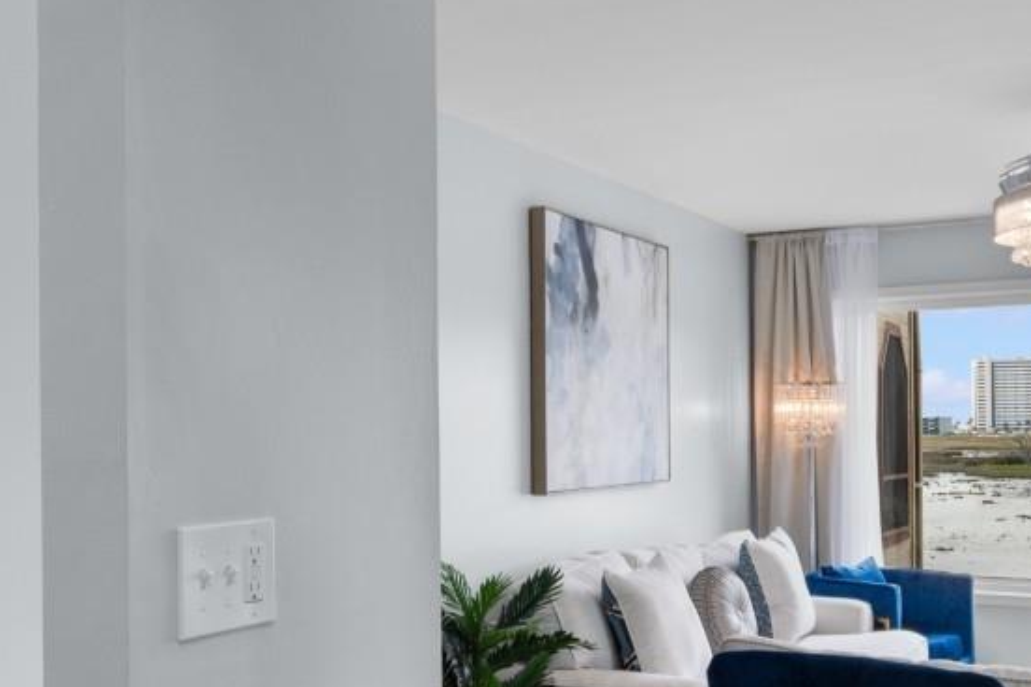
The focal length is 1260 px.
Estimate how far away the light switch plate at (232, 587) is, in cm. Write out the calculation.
Edges: (227, 520), (227, 633)
Physical span ≈ 12.9 cm
Span in pixels = 633 - 520 = 113 px
Depth = focal length · physical span / span in pixels = 1260 · 12.9 / 113 = 143.8 cm
